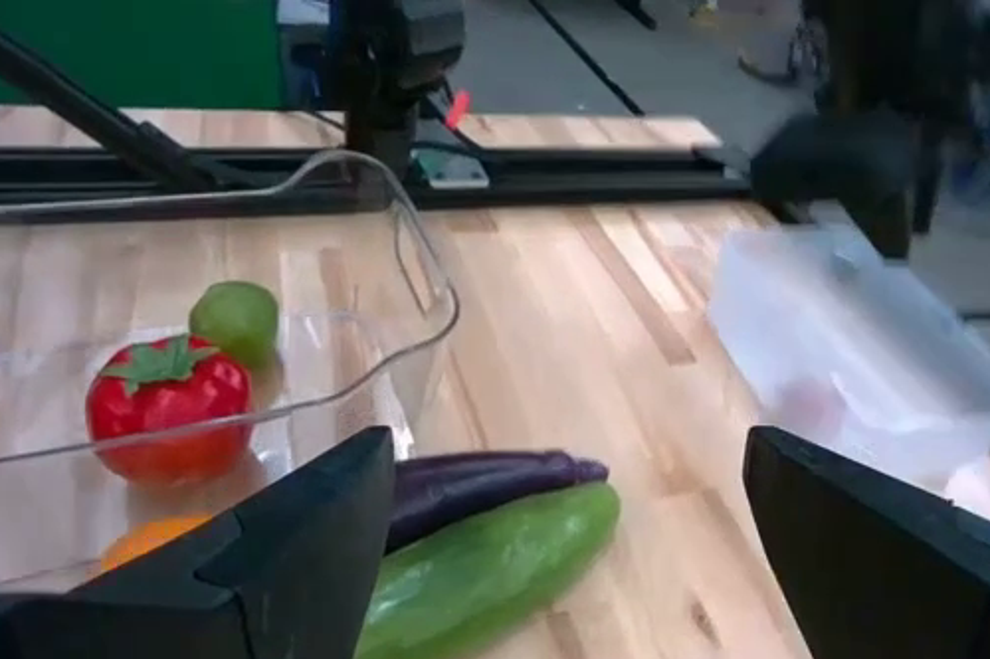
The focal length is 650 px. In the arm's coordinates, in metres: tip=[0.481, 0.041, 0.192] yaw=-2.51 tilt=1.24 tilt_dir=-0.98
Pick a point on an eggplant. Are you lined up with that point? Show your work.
Eggplant: pixel (488, 477)
Spot straight below the gripper: below the image
Error right in the image ≈ -0.009 m
Error up in the image ≈ 0.125 m
Image right, in the arm's axes = (cos(yaw), sin(yaw)) = (cos(-2.51), sin(-2.51)) = (-0.807, -0.590)
Image up, in the arm's axes = (-sin(yaw), cos(yaw)) = (0.590, -0.807)
Move = error right × image right + error up × image up = -0.009 × (-0.807, -0.590) + 0.125 × (0.590, -0.807) = (0.081, -0.096) m
Target = tip + move = (0.481, 0.041) + (0.081, -0.096) = (0.562, -0.055) m
Length of the move = √(0.081² + (-0.096)²) = 0.126 m
Lined up (within 0.02 m)? 0.126 ≥ 0.02, so no
